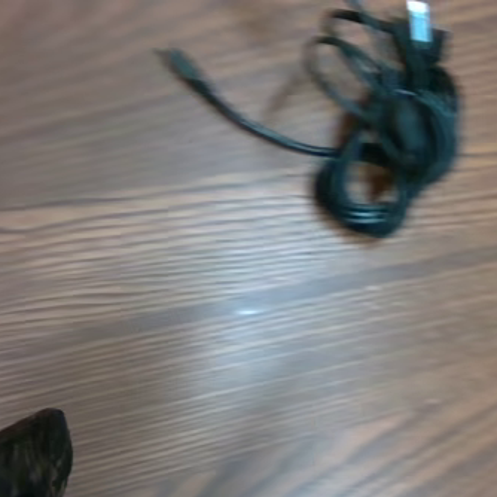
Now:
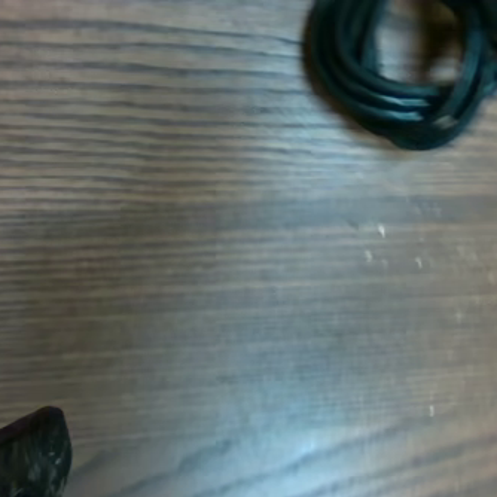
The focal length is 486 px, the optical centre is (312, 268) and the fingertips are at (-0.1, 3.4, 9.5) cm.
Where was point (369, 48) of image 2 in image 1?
[342, 192]
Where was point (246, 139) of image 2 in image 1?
[288, 249]
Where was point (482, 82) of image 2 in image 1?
[403, 200]
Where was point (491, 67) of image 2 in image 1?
[406, 191]
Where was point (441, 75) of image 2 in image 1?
[384, 199]
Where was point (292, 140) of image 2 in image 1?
[313, 246]
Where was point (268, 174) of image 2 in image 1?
[304, 266]
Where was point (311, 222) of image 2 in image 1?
[333, 290]
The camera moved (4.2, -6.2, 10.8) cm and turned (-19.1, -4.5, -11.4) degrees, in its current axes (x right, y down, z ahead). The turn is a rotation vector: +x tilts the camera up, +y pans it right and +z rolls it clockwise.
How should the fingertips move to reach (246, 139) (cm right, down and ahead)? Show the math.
In image 1: (288, 249)
Lens distortion: small
Without the rotation = (288, 249) rotated by (19.1, 4.5, 11.4) degrees = (348, 78)
Disparity in x = 348 - 246 = 102 px
Pixels from centre = 348 - 312 = 36 px
Depth = (focal length * move right - pixels from centre * move ahead) / disparity = (486 * 4.2 - 36 * 10.8) / 102 = (2041.2 - 388.8) / 102 = 1652.4 / 102 = 16.2 cm
Right of the camera = (x - centre x) * depth / focal length = (246 - 312) * 16.2 / 486 = -2.2 cm
Down from the camera = (y - centre y) * depth / focal length = (139 - 268) * 16.2 / 486 = -4.3 cm
Offset = (right, down, depth) - fingertips = (-2.2, -4.3, 16.2) - (-0.1, 3.4, 9.5) = (-2.1, -7.7, 6.7) cm
Between the fingers? no
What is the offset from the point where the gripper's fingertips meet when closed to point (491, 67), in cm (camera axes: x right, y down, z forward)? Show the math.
In image 1: (406, 191)
Lens distortion: small, but the point shifts too little to triangulate reliably
Estimated depth ~ 14.4 cm
Right of the camera = (x - centre x) * depth / focal length = (491 - 312) * 14.4 / 486 = 5.3 cm
Down from the camera = (y - centre y) * depth / focal length = (67 - 268) * 14.4 / 486 = -6.0 cm
Offset = (right, down, depth) - fingertips = (5.3, -6.0, 14.4) - (-0.1, 3.4, 9.5) = (5.4, -9.4, 4.9) cm
Between the fingers? no
